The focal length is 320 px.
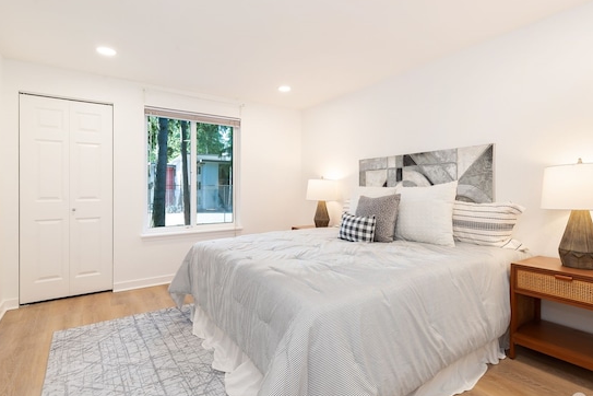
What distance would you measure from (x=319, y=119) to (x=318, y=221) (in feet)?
4.78

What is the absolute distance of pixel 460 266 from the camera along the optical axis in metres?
1.86

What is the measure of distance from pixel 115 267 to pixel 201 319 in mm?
1607

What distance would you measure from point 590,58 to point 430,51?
1.11 m

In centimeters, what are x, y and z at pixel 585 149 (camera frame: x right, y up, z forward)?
(192, 32, 207)

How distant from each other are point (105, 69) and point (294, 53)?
195 centimetres

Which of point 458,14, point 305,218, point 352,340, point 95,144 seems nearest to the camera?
point 352,340

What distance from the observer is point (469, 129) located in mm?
2697

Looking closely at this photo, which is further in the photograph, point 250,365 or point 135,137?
point 135,137

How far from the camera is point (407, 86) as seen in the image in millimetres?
3209

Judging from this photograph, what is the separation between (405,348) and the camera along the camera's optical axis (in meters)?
1.47

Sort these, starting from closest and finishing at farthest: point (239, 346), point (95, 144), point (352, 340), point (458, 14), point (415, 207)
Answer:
point (352, 340) < point (239, 346) < point (458, 14) < point (415, 207) < point (95, 144)

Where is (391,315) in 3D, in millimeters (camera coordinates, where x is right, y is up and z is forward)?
(430, -528, 1450)

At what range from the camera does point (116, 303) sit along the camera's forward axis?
3191 mm

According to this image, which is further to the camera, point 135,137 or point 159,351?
point 135,137

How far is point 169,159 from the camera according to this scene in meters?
4.02

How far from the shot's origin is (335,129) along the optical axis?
4182mm

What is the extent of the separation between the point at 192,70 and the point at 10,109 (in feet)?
5.62

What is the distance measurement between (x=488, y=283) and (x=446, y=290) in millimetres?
447

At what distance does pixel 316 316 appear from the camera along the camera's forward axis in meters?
1.29

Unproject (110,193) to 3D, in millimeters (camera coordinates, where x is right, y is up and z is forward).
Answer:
(-2024, 58, 3517)

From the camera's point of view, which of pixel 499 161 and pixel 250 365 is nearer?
pixel 250 365

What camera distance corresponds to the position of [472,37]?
8.20ft
